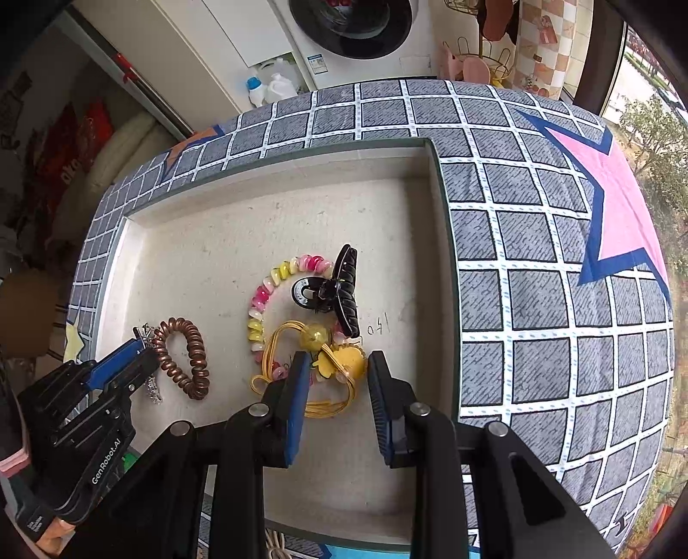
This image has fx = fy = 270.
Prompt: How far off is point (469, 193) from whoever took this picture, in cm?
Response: 14.4 cm

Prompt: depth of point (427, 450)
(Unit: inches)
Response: 2.3 in

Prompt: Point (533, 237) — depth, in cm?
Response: 12.7 cm

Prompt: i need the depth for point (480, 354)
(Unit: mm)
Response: 121 mm

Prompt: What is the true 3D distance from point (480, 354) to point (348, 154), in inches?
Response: 5.3 in

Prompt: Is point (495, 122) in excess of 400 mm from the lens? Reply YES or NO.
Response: NO

